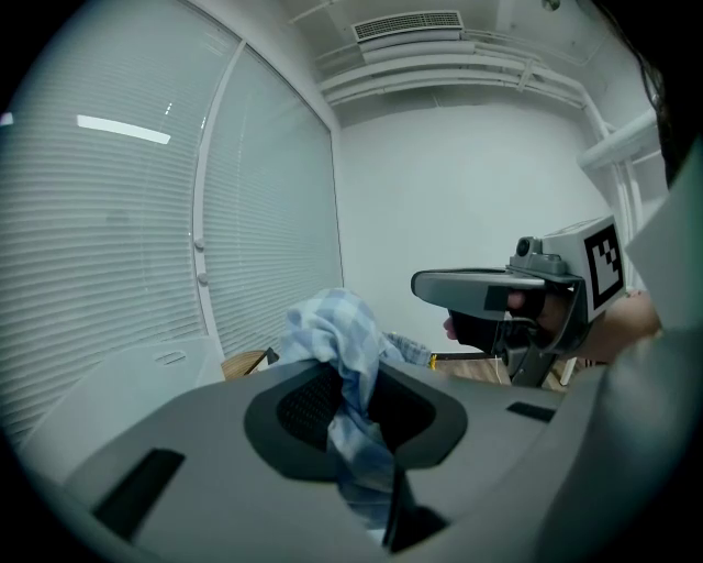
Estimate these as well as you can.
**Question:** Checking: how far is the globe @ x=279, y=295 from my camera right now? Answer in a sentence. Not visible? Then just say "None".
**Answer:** None

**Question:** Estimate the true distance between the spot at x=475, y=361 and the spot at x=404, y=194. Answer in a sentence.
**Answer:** The real-world distance between the spot at x=475, y=361 and the spot at x=404, y=194 is approximately 1.73 m.

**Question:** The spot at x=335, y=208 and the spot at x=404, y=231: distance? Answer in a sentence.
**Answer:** distance from the spot at x=335, y=208 to the spot at x=404, y=231 is roughly 0.60 m

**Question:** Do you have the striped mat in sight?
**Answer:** nope

